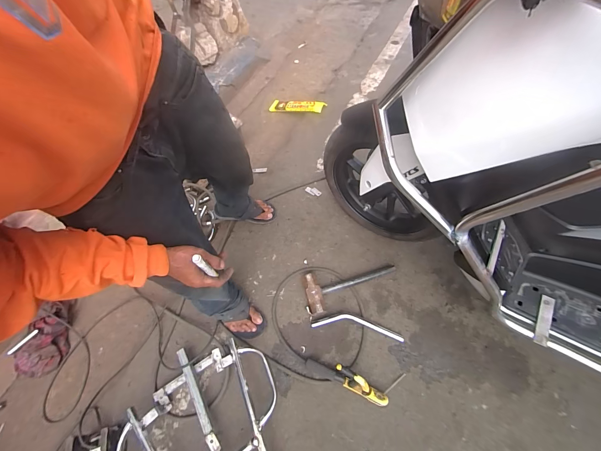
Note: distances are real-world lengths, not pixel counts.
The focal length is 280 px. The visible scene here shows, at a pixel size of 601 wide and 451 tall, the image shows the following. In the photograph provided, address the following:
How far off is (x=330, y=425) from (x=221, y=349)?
0.397 meters

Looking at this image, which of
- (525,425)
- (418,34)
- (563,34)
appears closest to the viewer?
(563,34)

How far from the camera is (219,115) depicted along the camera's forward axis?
602 millimetres

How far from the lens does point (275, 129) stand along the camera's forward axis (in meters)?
1.506

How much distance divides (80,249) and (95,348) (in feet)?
2.753

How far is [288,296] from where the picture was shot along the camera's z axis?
0.987 meters

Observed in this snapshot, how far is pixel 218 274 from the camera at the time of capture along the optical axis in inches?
22.52

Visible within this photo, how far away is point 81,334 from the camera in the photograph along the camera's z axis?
40.76 inches

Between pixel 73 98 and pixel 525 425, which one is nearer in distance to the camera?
pixel 73 98

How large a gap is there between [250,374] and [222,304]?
243 millimetres

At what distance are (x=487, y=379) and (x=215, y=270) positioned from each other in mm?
853

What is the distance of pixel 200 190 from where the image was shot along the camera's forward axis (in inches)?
50.70

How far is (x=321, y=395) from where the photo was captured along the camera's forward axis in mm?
834

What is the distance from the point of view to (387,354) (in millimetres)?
873

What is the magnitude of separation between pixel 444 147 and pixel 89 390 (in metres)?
1.240

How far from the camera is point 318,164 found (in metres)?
1.282

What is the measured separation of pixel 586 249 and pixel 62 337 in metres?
1.570

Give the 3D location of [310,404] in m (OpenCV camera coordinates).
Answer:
(0.031, 0.533, 0.824)

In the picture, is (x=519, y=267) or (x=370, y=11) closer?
(x=519, y=267)

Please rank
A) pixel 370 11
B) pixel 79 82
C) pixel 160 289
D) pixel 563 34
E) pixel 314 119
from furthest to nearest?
1. pixel 370 11
2. pixel 314 119
3. pixel 160 289
4. pixel 563 34
5. pixel 79 82

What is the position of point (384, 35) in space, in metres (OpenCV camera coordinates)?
(0.547, -1.240, 1.805)

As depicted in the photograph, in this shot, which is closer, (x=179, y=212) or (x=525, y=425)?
(x=179, y=212)

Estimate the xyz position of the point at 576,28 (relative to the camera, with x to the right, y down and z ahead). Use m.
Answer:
(0.244, -0.175, 0.245)
